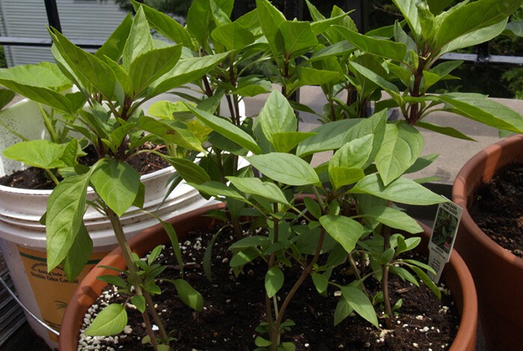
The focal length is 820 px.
[request] How far back from the lens is the plant stem @ <135, 276>? Give it in millimetres.
[reply] ~769 mm
[request] Relative to the camera, is the plant tag @ <443, 237> nearer than the green leaf @ <65, 216>? Write 1 for yes and 0 for no.
[reply] 0
[request] State how much farther from the camera pixel <243, 296> is than pixel <118, 75>. Give it in millimetres.
[reply] ~187 mm
